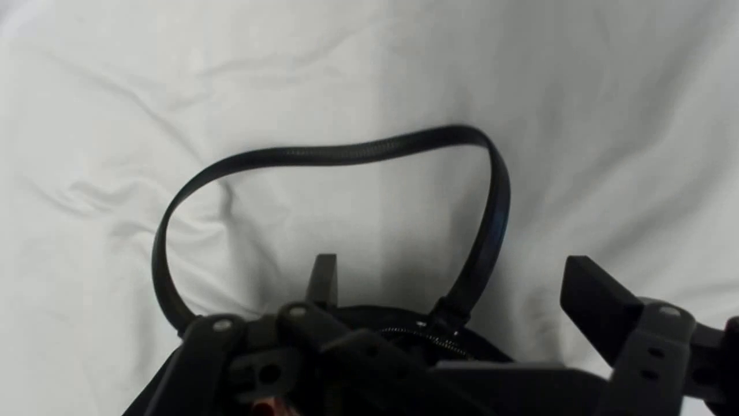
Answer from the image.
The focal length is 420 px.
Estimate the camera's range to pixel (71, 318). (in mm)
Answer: Depth: 385 millimetres.
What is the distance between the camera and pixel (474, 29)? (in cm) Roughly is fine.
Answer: 28 centimetres.
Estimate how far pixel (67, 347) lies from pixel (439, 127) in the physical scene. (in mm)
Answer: Straight line: 390 millimetres.
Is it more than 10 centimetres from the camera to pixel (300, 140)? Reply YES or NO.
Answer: YES
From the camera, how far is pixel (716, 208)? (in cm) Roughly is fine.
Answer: That's 27 centimetres.
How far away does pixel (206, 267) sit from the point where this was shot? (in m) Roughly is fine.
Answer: The camera is 0.35 metres from pixel (206, 267).
